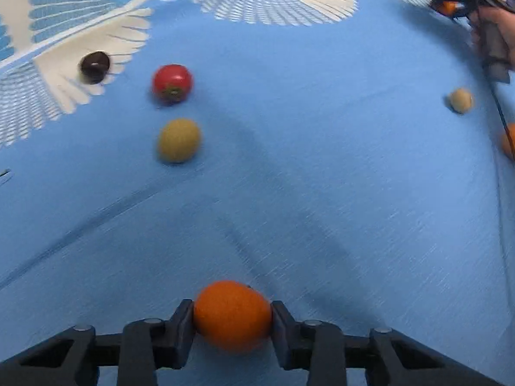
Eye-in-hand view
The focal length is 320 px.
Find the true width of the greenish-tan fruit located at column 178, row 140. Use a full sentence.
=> Side to side, the width of the greenish-tan fruit located at column 178, row 140 is about 3 cm.
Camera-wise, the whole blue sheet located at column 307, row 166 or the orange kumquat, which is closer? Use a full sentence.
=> Of the orange kumquat and the whole blue sheet, the one nearer the lens is the orange kumquat.
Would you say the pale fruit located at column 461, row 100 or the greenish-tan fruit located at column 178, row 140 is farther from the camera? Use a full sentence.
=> Seen from the camera, of the pale fruit located at column 461, row 100 and the greenish-tan fruit located at column 178, row 140 the further one is the pale fruit.
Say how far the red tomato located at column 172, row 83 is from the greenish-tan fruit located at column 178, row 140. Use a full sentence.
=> distance from the red tomato to the greenish-tan fruit located at column 178, row 140 is roughly 5 cm
